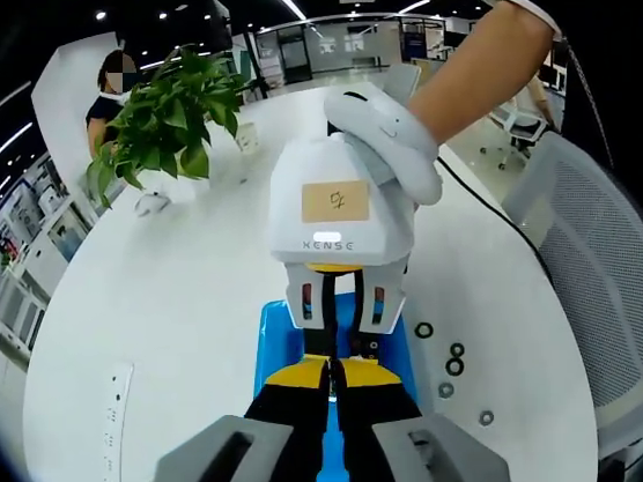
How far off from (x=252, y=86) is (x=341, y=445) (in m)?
1.793

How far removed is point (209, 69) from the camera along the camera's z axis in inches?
14.01

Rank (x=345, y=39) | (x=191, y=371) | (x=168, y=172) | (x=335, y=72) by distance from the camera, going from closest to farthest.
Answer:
(x=191, y=371) < (x=168, y=172) < (x=345, y=39) < (x=335, y=72)

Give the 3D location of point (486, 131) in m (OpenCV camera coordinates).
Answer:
(1.988, -1.370, 2.266)

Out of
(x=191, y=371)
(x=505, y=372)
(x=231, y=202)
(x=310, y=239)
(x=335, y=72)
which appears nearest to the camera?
(x=310, y=239)

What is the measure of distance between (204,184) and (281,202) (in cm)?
52.3

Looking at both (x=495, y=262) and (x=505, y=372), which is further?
(x=495, y=262)

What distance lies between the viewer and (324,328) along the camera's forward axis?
0.166 meters

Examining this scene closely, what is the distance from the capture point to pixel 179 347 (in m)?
0.249

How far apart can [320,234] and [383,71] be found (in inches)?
247.50

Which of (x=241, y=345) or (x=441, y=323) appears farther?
(x=241, y=345)

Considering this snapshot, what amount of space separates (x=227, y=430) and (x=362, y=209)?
0.084 metres

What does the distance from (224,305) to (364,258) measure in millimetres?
253

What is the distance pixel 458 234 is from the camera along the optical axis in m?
0.301

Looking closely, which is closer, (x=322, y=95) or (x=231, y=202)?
(x=231, y=202)

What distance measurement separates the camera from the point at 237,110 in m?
0.497

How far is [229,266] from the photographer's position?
1.099 ft

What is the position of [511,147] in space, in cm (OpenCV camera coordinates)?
(193.5, -99.1, 181.1)

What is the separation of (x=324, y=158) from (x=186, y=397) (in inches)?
10.91

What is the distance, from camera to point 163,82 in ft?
1.099

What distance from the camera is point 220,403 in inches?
7.66

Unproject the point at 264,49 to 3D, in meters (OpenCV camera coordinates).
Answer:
(-1.409, -4.583, 4.387)

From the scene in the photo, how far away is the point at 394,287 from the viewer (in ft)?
0.500
